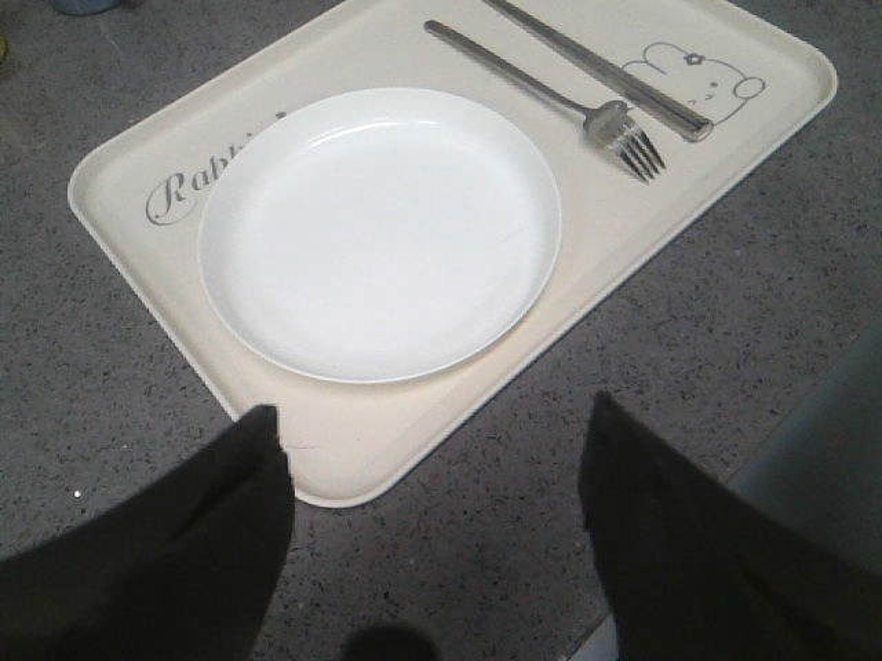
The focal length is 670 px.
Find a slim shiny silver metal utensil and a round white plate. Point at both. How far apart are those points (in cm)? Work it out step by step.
Slim shiny silver metal utensil: at (666, 109), depth: about 38.8 cm
Round white plate: at (381, 233), depth: about 35.8 cm
Gap in the image plane: about 17.6 cm
Depth gap = 38.8 - 35.8 = 3.0 cm
Distance = sqrt(gap in the image plane^2 + depth gap^2) = sqrt(17.6^2 + 3.0^2) = 17.9 cm
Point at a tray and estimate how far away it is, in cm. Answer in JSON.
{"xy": [353, 439], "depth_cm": 30.3}
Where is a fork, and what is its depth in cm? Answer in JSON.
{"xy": [608, 124], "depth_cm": 38.0}
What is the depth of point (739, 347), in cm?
31.1
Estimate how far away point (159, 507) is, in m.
0.078
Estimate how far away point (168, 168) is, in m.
0.395
